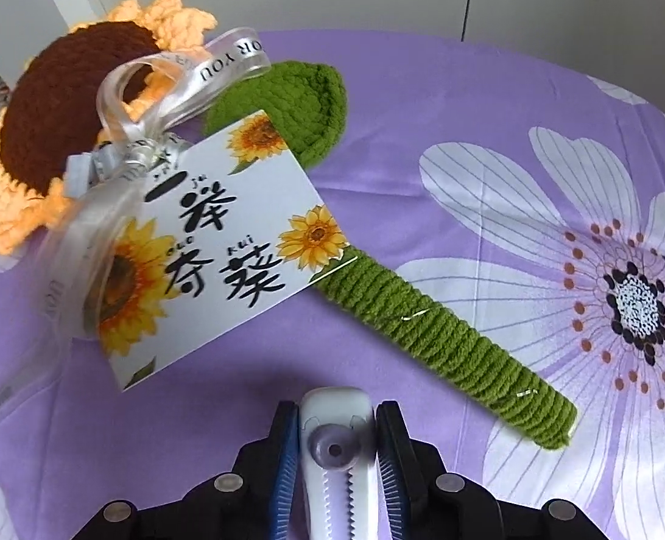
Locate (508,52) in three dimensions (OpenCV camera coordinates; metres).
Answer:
(0.135, -0.176, 0.237)

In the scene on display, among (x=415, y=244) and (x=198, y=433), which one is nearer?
(x=198, y=433)

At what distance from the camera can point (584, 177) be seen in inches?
7.15

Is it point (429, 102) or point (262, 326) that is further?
point (429, 102)

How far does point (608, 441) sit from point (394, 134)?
0.191 m

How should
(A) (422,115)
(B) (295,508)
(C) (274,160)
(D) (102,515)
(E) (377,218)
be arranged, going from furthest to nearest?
1. (A) (422,115)
2. (E) (377,218)
3. (C) (274,160)
4. (B) (295,508)
5. (D) (102,515)

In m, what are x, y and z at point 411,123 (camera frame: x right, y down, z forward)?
(0.045, -0.085, 0.203)

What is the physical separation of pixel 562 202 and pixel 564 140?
5.4cm

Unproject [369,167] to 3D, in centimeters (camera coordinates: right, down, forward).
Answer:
(1.9, -5.4, 19.0)

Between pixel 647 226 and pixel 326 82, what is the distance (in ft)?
0.674

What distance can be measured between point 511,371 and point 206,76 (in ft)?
0.617

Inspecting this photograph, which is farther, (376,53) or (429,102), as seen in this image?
(376,53)

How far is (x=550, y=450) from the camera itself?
114 mm

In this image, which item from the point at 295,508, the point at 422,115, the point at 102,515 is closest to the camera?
the point at 102,515

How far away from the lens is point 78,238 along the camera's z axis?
0.390 ft

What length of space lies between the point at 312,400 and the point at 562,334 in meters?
0.116

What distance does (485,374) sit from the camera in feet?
0.398

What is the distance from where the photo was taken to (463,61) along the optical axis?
0.231 meters

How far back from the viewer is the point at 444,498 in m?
0.068

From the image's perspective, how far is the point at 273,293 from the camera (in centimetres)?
13.4

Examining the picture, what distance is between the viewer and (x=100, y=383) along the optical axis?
0.151 m

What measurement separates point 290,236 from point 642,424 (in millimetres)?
183

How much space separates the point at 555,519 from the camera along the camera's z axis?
0.183ft
